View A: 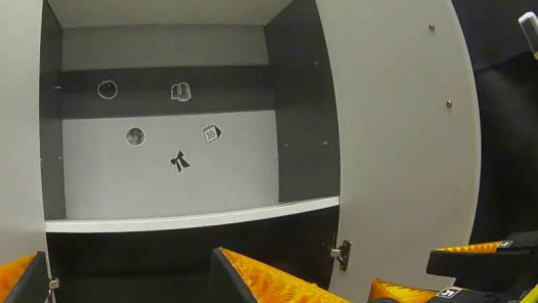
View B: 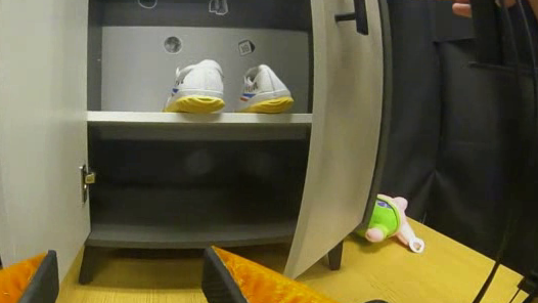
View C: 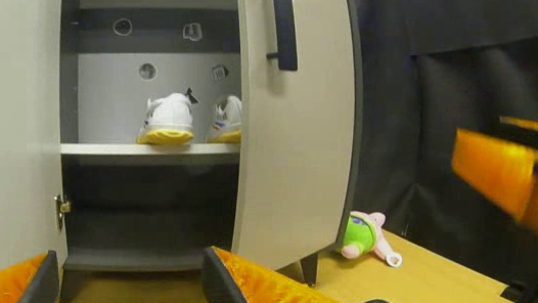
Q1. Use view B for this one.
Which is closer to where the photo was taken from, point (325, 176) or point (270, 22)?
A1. point (325, 176)

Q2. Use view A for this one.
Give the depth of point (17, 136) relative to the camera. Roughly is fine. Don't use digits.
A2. thirty centimetres

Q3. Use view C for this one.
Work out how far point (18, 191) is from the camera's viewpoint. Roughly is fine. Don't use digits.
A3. twenty-seven centimetres

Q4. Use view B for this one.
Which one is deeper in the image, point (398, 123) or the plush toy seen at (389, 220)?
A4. point (398, 123)

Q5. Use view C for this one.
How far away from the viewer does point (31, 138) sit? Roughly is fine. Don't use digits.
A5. thirty centimetres

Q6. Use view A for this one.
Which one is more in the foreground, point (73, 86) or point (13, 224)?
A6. point (13, 224)

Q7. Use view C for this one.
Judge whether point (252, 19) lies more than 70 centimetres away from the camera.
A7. nope

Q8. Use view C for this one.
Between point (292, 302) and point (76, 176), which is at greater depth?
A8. point (76, 176)

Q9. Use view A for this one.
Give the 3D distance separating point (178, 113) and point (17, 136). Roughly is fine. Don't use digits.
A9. forty-four centimetres

